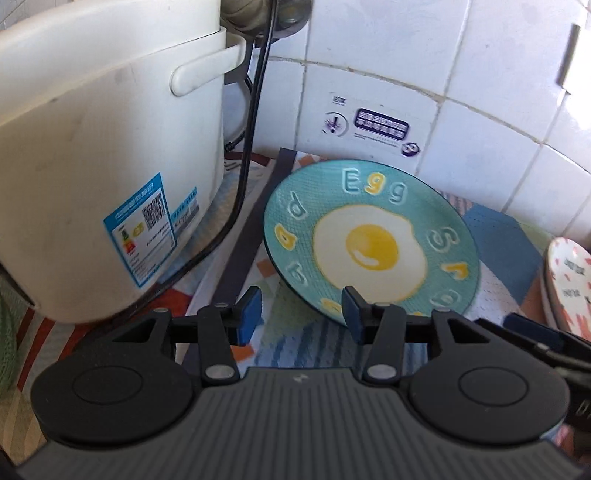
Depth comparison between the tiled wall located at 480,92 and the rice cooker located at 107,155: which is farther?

tiled wall

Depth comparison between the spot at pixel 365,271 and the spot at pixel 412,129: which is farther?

spot at pixel 412,129

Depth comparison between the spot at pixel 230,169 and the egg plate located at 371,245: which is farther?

spot at pixel 230,169

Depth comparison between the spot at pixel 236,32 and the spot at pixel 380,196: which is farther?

spot at pixel 380,196

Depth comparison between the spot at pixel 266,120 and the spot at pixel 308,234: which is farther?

spot at pixel 266,120

